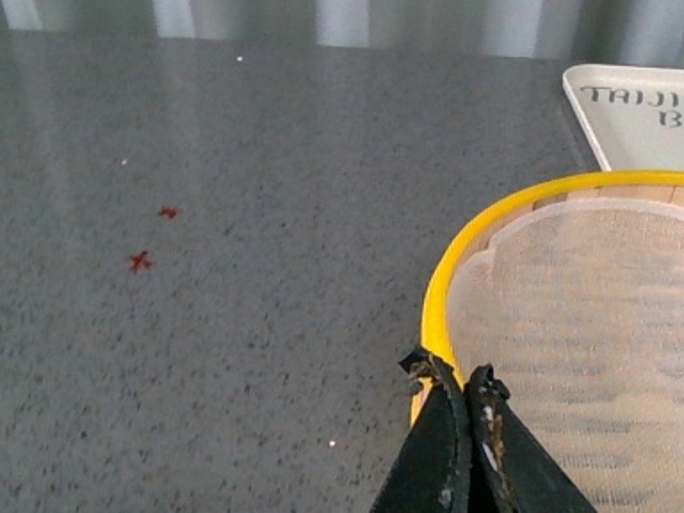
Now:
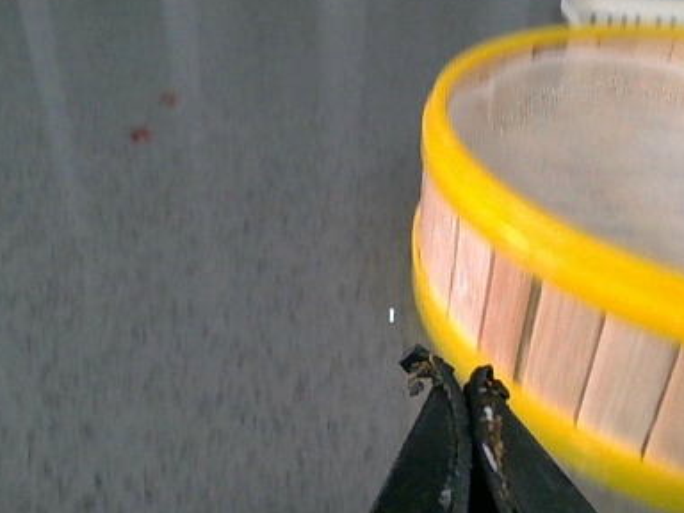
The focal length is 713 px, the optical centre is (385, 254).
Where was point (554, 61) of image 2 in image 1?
[555, 208]
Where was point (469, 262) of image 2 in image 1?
hidden
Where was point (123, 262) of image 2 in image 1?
[120, 432]
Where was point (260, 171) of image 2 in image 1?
[258, 307]
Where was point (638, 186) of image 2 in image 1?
[635, 357]
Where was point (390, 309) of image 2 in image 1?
hidden
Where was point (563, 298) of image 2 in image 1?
out of view
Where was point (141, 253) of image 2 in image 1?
[138, 420]
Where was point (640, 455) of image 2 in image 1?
out of view
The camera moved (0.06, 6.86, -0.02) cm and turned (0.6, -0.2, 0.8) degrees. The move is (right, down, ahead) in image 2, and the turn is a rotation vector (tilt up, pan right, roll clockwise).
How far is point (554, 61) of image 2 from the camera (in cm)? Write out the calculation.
Match in image 1: (555, 208)
Lens distortion: small
With the camera's turn undone = (555, 208) rotated by (-0.6, 0.2, -0.8) degrees = (557, 213)
Disparity in y = 213 − 61 = 152 px
Pixels from centre = 213 − 254 = -41 px
Depth = (focal length × move down − pixels from centre × move ahead) / disparity = (713 × 6.86 − (-41) × (-0.02)) / 152 = (4891.18 − 0.82) / 152 = 4890.36 / 152 = 32.2 cm
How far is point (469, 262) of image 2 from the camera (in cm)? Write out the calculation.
Match in image 1: hidden, so can't triangulate
Depth by eye ≈ 20.1 cm
